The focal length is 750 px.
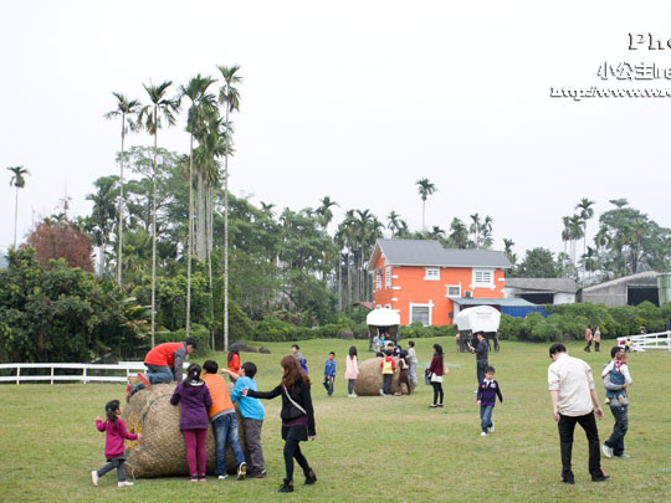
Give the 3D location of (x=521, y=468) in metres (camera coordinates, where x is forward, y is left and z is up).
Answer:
(10.65, -2.68, -3.14)

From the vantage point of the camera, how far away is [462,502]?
8758 mm

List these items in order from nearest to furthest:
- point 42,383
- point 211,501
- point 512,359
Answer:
point 211,501 → point 42,383 → point 512,359

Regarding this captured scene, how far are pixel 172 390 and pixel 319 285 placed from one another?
5972 centimetres

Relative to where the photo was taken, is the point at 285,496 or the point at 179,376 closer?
the point at 285,496

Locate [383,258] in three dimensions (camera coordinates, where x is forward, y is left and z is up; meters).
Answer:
(65.70, -4.19, -0.67)

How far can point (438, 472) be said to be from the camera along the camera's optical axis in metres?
10.5

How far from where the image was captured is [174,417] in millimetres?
10451

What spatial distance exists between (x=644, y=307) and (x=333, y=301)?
3307 centimetres

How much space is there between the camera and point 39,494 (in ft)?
31.4

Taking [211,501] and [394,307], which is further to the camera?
[394,307]

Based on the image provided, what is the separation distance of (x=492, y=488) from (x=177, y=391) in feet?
14.1

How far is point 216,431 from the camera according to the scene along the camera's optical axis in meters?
10.4

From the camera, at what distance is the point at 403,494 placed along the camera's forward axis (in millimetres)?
9209

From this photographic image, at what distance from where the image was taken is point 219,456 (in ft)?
34.0

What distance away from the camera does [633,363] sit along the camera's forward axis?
1272 inches

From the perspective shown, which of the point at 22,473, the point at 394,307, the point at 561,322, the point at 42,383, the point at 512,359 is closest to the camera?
the point at 22,473

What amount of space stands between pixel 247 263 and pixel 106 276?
10.4 m

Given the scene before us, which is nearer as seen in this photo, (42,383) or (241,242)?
(42,383)

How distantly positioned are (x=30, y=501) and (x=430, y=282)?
185 feet

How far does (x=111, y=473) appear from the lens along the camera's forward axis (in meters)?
11.0

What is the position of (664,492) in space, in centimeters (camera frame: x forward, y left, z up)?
(901, -407, -299)

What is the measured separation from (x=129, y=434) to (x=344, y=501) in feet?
10.8
